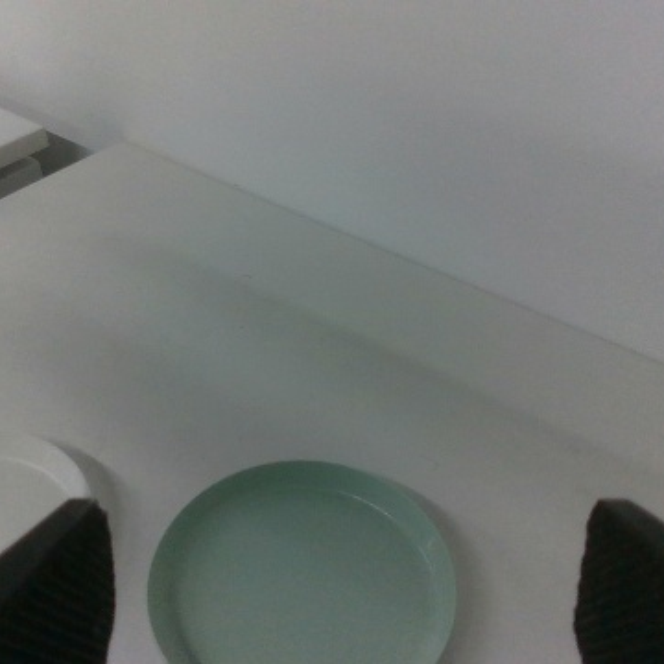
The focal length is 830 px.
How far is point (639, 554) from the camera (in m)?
0.099
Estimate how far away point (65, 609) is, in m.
0.094
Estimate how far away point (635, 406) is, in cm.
65.5
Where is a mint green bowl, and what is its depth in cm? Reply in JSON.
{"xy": [301, 578], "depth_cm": 52.4}
